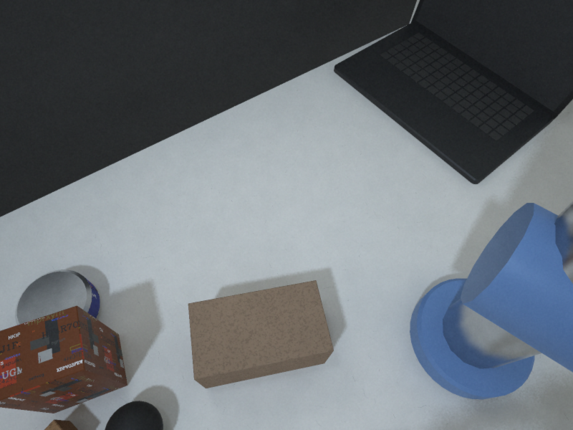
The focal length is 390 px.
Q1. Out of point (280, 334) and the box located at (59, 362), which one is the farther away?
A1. point (280, 334)

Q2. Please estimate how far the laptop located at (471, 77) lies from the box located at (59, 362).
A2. about 29.6 in

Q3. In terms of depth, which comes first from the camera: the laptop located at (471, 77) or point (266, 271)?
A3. point (266, 271)

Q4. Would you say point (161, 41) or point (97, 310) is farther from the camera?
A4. point (161, 41)

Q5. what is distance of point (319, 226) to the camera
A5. about 21.9 in

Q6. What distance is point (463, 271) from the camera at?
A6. about 20.9 in

